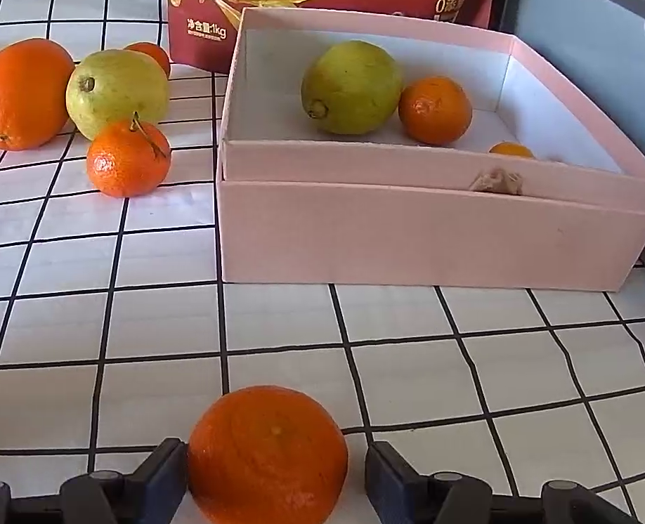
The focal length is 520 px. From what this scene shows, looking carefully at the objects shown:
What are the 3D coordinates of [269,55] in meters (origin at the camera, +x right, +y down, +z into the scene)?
(-0.033, -0.141, 0.336)

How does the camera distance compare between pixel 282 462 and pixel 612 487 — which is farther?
pixel 612 487

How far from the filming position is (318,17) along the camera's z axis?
327 millimetres

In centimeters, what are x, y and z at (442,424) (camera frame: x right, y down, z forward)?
(4.4, 5.7, 17.8)

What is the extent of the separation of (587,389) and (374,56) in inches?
8.50

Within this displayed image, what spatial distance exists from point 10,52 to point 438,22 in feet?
0.922

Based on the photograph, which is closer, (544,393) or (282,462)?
(282,462)

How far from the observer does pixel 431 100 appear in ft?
1.002

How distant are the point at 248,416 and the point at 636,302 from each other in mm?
221

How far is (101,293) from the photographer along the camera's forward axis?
8.29 inches

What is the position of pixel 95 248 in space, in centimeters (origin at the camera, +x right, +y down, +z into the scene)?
(-10.6, -0.8, 23.1)

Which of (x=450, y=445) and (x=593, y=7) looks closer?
(x=450, y=445)

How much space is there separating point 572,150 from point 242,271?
0.205 metres

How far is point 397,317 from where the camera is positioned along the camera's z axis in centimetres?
21.5

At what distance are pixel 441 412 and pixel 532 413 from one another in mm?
38

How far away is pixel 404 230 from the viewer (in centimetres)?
20.7

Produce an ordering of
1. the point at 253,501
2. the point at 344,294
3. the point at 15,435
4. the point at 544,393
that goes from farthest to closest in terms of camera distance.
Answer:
the point at 344,294 > the point at 544,393 > the point at 15,435 > the point at 253,501

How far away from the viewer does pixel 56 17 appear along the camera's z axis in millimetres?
363

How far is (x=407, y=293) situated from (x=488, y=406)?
0.204 feet

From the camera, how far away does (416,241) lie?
0.212m

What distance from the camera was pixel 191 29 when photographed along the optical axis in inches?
15.16

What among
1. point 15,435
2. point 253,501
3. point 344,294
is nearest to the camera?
point 253,501

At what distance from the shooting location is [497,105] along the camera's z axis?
0.375 m
